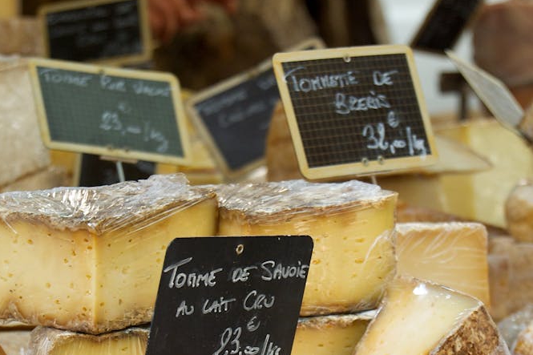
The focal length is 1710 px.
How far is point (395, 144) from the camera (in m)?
1.052
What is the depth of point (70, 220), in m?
0.857
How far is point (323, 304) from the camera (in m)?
0.916
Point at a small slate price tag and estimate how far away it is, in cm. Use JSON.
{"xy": [226, 312], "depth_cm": 84.6}
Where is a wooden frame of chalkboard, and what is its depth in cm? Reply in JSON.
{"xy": [356, 110], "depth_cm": 104.1}
